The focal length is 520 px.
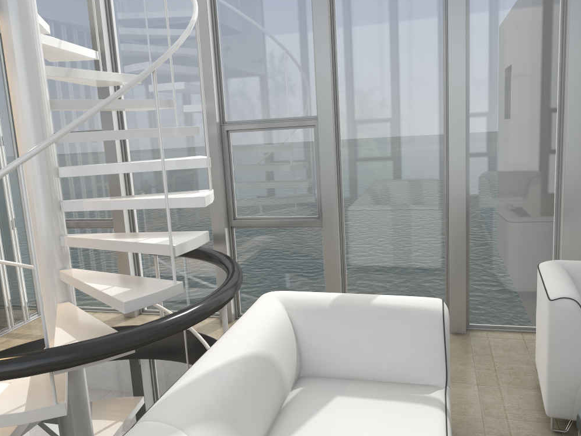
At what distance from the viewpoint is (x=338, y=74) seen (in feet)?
12.5

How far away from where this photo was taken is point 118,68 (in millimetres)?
4269

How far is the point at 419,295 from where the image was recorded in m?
3.94

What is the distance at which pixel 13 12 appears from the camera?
281cm

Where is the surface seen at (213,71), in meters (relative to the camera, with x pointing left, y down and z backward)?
(0.59, -1.12, -3.96)

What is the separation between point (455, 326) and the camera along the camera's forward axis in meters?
3.79

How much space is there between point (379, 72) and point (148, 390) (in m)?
3.40

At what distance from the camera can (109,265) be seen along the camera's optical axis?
183 inches

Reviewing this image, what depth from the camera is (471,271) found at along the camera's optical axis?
381 cm

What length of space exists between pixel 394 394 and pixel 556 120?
2.29 m

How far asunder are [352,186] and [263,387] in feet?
7.18

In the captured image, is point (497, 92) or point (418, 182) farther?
point (418, 182)

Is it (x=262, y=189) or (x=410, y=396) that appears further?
(x=262, y=189)

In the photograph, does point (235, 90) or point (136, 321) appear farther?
point (136, 321)

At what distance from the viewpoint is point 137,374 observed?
182 inches

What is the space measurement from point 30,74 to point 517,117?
3070mm

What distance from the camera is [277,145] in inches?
158

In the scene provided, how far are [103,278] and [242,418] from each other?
1399 millimetres

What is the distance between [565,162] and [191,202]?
2.43m

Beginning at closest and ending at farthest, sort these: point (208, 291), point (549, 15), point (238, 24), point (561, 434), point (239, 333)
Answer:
point (239, 333) < point (561, 434) < point (549, 15) < point (238, 24) < point (208, 291)

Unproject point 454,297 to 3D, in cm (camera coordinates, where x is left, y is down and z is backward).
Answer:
(-119, 57, -376)

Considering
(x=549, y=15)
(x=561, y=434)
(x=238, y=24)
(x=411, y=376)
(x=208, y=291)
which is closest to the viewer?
(x=411, y=376)

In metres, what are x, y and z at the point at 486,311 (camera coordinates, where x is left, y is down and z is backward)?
(-1.45, 0.68, -3.83)
